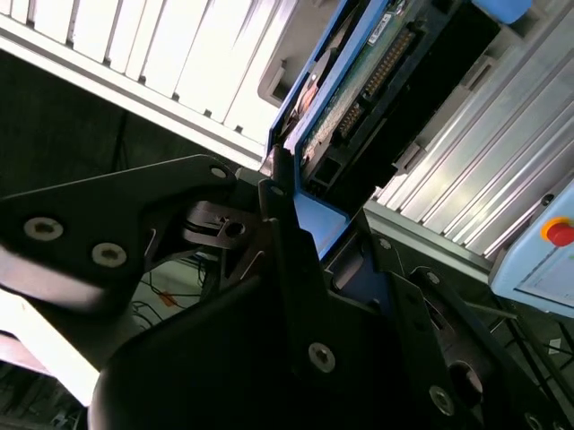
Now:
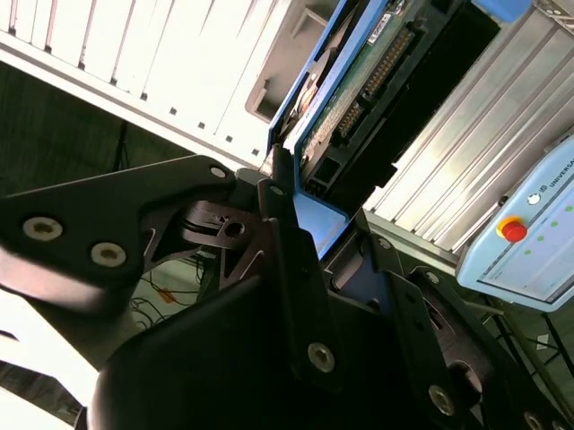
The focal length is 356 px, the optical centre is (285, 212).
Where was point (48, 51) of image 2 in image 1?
[31, 26]
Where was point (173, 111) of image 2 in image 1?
[175, 97]
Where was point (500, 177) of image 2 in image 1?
[544, 173]
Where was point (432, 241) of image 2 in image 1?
[463, 244]
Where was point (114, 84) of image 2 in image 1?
[107, 65]
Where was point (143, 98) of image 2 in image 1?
[141, 81]
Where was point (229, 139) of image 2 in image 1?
[238, 129]
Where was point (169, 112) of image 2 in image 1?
[171, 98]
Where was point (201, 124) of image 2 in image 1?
[207, 112]
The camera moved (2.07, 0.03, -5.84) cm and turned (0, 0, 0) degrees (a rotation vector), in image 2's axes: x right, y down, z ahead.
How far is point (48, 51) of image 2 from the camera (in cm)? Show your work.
Match in image 1: (31, 26)
Lens distortion: small
With the camera's turn undone = (31, 26) rotated by (0, 0, 0) degrees = (31, 26)
Parallax in y = 26 - 51 = -25 px
Pixels from centre = 26 - 212 = -186 px
Depth = (focal length * move down - pixels from centre * move ahead) / parallax = (356 * 0.03 - (-186) * (-5.84)) / (-25) = (10.68 - 1086.24) / (-25) = -1075.56 / (-25) = 43.0 cm
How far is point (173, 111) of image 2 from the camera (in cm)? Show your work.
Match in image 1: (175, 97)
Lens distortion: small
With the camera's turn undone = (175, 97) rotated by (0, 0, 0) degrees = (175, 97)
Parallax in y = 97 - 111 = -14 px
Pixels from centre = 97 - 212 = -115 px
Depth = (focal length * move down - pixels from centre * move ahead) / parallax = (356 * 0.03 - (-115) * (-5.84)) / (-14) = (10.68 - 671.6) / (-14) = -660.92 / (-14) = 47.2 cm
